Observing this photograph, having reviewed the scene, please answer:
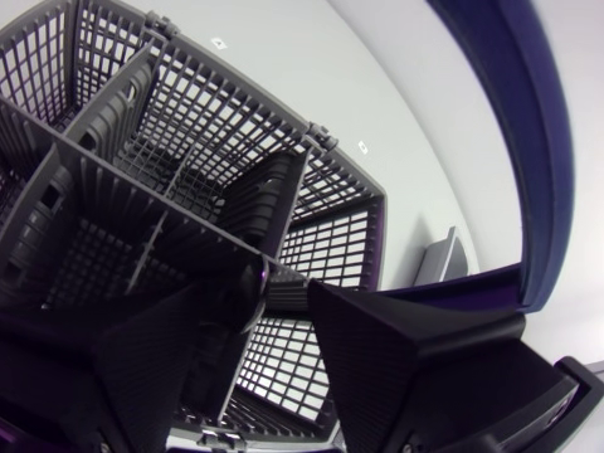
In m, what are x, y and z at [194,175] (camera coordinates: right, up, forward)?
(-0.077, 0.037, 0.194)

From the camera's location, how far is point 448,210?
22.15 inches

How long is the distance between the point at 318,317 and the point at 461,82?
1.943ft

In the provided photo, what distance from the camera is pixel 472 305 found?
94mm

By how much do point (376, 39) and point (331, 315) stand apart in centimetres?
61.3

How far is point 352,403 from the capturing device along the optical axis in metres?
0.07

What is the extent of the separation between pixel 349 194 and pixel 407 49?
1.643ft

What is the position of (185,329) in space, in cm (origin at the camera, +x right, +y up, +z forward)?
(-4.0, -3.7, 9.1)

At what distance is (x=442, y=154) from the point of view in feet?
1.96

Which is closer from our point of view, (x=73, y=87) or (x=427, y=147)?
(x=73, y=87)

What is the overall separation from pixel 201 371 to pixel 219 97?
0.436 feet

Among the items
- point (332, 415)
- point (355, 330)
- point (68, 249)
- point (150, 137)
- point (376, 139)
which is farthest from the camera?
point (376, 139)

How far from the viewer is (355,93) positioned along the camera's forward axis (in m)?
0.42

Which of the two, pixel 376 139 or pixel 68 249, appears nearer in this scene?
pixel 68 249

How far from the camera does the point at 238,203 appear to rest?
0.17 meters

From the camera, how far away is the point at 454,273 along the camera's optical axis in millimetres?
443

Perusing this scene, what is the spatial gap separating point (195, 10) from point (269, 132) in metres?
0.26

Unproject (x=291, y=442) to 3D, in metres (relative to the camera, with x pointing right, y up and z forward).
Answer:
(-0.001, -0.091, 0.096)

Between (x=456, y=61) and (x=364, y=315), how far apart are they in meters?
0.60

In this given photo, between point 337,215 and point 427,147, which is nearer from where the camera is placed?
point 337,215

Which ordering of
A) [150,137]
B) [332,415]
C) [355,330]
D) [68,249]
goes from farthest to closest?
[150,137]
[68,249]
[332,415]
[355,330]

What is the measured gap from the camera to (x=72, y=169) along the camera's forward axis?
0.08 m

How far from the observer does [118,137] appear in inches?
5.09
